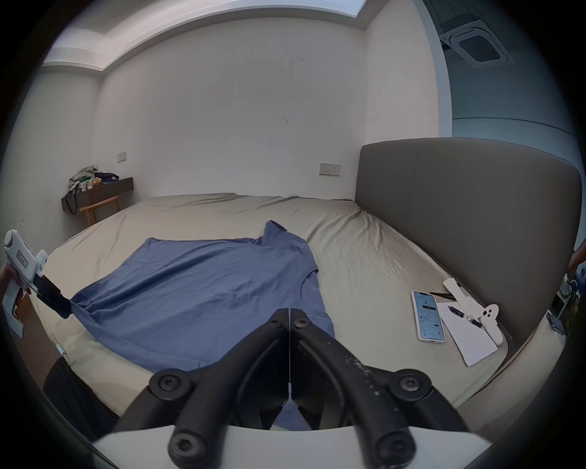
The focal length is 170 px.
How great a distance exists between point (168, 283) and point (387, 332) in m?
0.54

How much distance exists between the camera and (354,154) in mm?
1309

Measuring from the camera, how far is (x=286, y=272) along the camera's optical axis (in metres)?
0.47

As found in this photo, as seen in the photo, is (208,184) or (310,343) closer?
(310,343)

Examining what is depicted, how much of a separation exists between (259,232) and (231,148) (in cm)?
95.9

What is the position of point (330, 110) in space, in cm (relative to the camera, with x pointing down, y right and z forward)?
(-102.1, 30.2, 116.3)

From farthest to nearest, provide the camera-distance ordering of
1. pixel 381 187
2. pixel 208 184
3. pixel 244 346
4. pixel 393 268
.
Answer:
pixel 208 184, pixel 381 187, pixel 393 268, pixel 244 346

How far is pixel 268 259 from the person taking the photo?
1.710ft

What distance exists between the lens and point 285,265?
48.9 cm

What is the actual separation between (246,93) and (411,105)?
121.0 cm

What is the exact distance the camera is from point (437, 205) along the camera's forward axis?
0.53 meters

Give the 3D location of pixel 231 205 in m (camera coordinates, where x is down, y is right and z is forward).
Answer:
(-0.194, -0.409, 1.085)

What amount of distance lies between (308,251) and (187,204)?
103.4 centimetres

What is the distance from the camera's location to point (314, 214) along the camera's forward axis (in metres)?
1.01

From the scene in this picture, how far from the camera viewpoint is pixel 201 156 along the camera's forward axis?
1265mm

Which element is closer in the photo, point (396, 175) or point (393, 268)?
point (393, 268)

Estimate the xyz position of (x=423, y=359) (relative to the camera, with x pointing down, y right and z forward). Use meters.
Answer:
(0.242, 0.253, 0.213)

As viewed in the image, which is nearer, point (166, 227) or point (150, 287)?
point (150, 287)

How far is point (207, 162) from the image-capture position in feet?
4.24

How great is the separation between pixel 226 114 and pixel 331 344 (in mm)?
1599

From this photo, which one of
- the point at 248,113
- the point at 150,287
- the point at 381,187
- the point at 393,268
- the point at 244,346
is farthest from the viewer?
the point at 248,113

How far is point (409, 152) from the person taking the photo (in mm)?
665

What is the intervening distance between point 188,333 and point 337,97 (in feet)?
5.51
